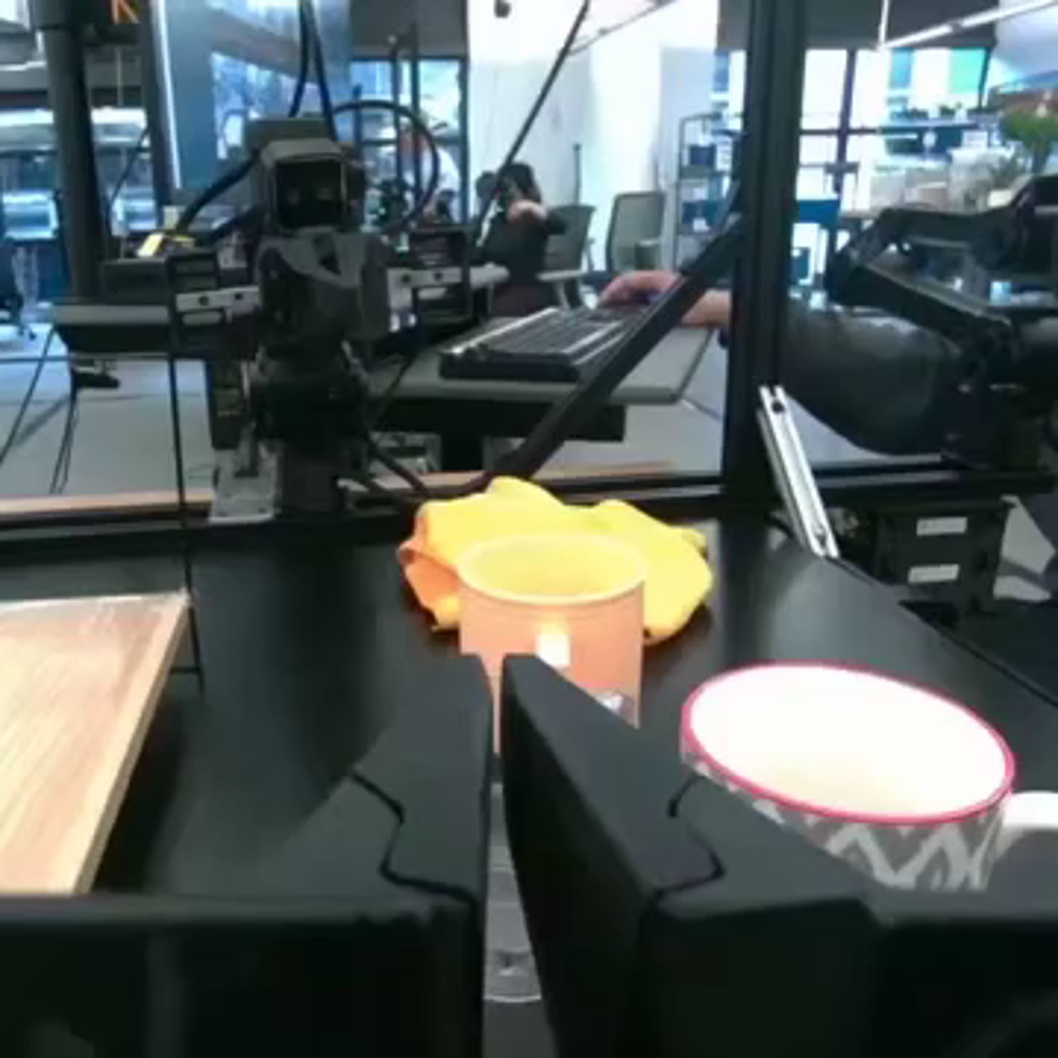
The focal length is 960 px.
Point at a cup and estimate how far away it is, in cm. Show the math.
Location: (565, 568)
Edges: (459, 635), (641, 628)
Size in the image = sqrt((641 - 459)^2 + (635 - 628)^2) = 182 px
Real size ≈ 8.1 cm
Depth = focal length * real size / size in the image = 960 * 8.1 / 182 = 42.7 cm
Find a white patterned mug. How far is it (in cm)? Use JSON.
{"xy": [853, 753], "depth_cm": 25.9}
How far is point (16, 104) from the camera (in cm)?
489.5
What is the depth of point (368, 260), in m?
0.549
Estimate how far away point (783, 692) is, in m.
0.287
